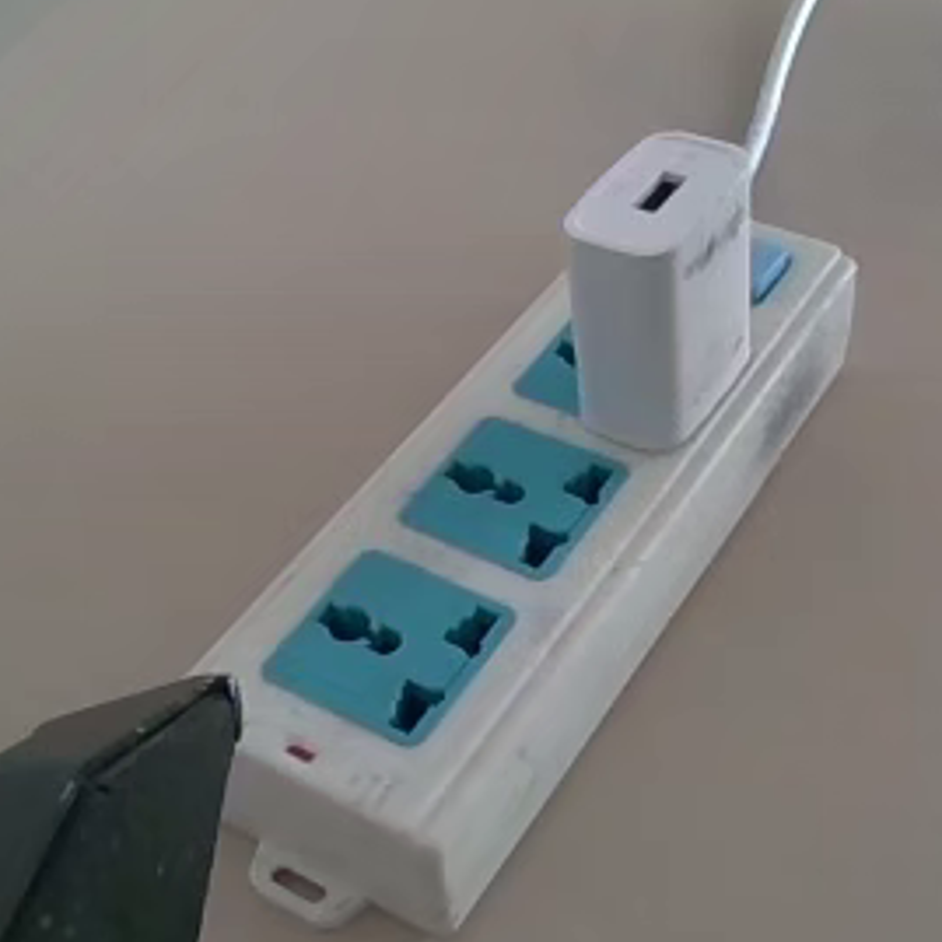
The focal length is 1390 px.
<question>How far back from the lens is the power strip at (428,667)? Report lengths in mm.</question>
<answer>247 millimetres.</answer>
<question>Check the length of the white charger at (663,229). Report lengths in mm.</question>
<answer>59 millimetres.</answer>
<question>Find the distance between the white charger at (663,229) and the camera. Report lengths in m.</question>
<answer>0.242 metres.</answer>
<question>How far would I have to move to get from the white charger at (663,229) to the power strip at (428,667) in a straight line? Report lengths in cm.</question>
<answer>8.8 centimetres.</answer>
